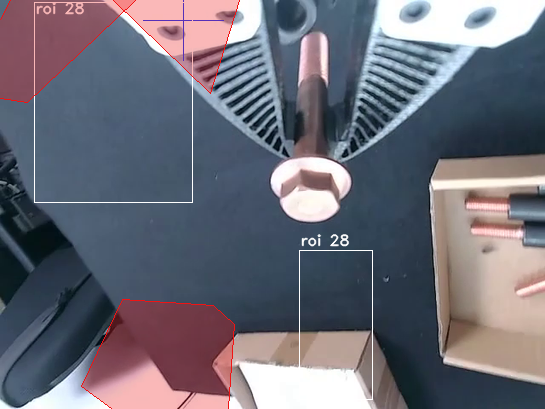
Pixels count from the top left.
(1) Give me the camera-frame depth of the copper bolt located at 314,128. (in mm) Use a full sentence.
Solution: From the viewpoint of this photo, the copper bolt located at 314,128 is 120 mm away.
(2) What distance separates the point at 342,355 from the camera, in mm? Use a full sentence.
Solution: The depth of the point at 342,355 is 399 mm.
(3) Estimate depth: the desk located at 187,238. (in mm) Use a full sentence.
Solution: The desk located at 187,238 sits 449 mm from the camera.
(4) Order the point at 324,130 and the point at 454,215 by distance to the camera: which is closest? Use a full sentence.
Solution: In this photo, of the point at 324,130 and the point at 454,215, the one closer to the camera is the point at 324,130.
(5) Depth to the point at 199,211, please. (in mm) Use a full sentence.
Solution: From where the picture was taken, the point at 199,211 is about 417 mm away.
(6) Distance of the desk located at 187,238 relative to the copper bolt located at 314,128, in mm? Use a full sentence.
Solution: The desk located at 187,238 lies at a distance from the copper bolt located at 314,128 of about 352 mm.
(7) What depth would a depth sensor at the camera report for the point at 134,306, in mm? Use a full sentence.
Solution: Seen from the camera, the point at 134,306 lies at a depth of 590 mm.
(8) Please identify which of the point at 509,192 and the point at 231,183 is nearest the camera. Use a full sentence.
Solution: Comparing how far the point at 509,192 and the point at 231,183 are from the camera, the nearer is the point at 509,192.
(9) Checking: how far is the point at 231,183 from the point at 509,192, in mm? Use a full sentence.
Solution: A straight line from the point at 231,183 to the point at 509,192 would be 234 mm long.
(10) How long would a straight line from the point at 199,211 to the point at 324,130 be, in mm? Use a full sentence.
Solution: Measured in 3D, the distance from the point at 199,211 to the point at 324,130 is 312 mm.
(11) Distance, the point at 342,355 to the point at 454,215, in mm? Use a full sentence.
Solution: The direct distance between the point at 342,355 and the point at 454,215 works out to 189 mm.
